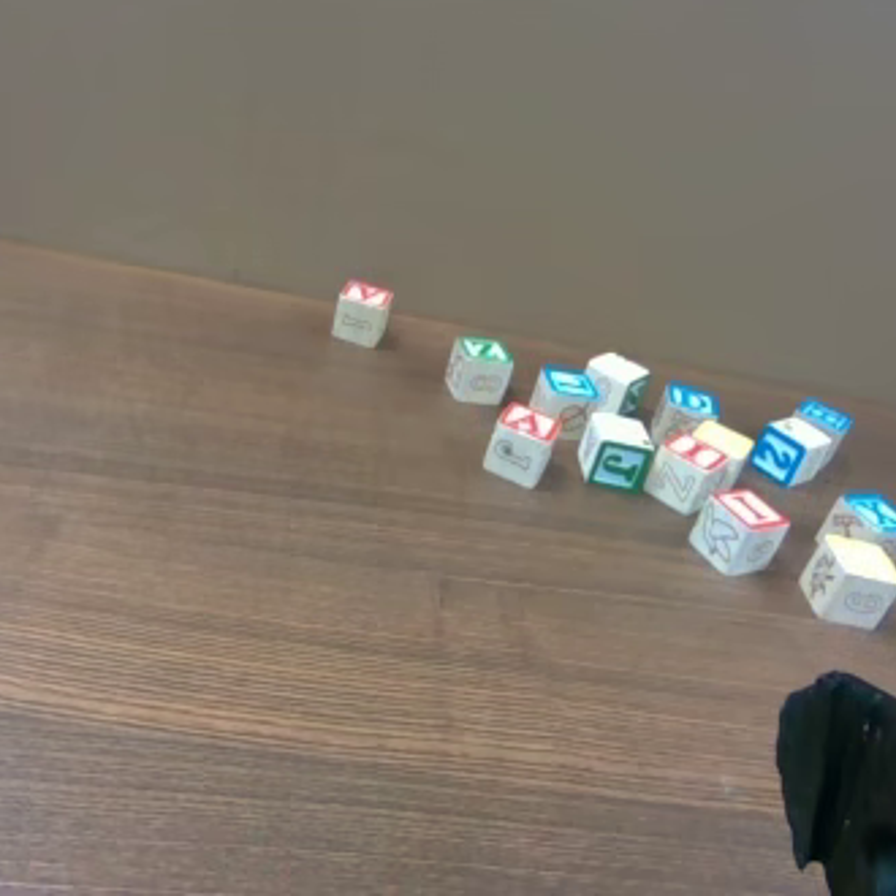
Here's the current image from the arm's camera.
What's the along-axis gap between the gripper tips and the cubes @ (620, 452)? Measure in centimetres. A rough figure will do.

Approx. 34 cm

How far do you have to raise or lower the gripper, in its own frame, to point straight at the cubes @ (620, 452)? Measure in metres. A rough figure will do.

Down by 0.16 m

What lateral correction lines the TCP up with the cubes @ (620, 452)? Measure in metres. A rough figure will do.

Right by 0.13 m

